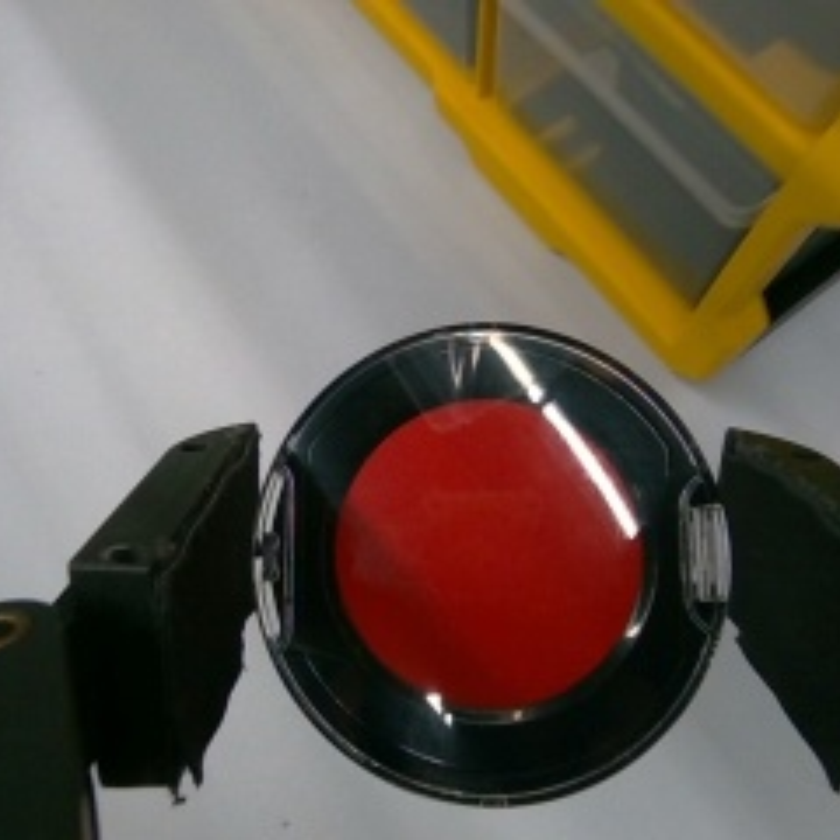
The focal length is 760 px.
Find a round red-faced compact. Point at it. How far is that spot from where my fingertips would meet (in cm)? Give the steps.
Where the fingertips would meet: pixel (471, 464), depth ≈ 11.2 cm
Round red-faced compact: pixel (491, 533), depth ≈ 8.5 cm
Forward = object depth - fingertip depth = 8.5 - 11.2 = -2.7 cm
Right of the fingertips ≈ 0.0 cm
Down from the fingertips ≈ 0.6 cm
Total distance = √(forward² + right² + down²) = √((-2.7)² + 0.0² + 0.6²) = 2.8 cm
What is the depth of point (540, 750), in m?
0.080
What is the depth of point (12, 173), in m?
0.319
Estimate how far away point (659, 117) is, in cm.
19.9
